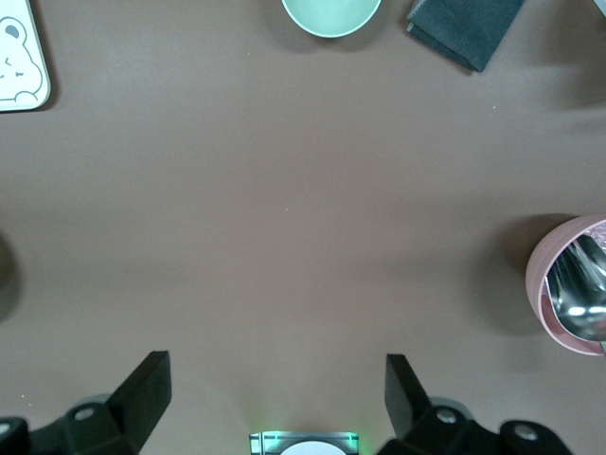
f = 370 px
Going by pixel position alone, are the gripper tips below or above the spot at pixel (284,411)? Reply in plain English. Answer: In the image, the gripper tips are above the spot at pixel (284,411).
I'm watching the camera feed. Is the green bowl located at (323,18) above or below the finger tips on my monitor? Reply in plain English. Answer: The green bowl located at (323,18) appears above the finger tips in the picture.
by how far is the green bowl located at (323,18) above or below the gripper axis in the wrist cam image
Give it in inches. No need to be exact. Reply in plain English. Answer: Around 11in up, I think.
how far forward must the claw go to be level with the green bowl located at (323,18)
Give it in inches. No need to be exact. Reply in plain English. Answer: Around 13in to go.
